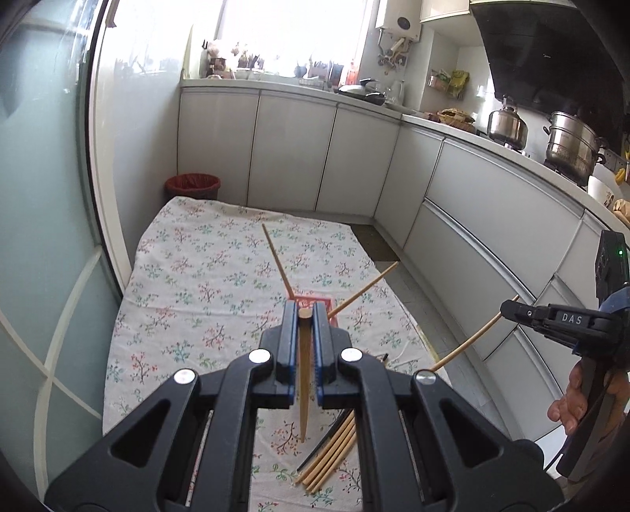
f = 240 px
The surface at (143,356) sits 29 centimeters from the camera.
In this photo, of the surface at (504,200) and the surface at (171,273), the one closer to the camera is the surface at (171,273).
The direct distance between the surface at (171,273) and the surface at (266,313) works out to 23 centimeters.
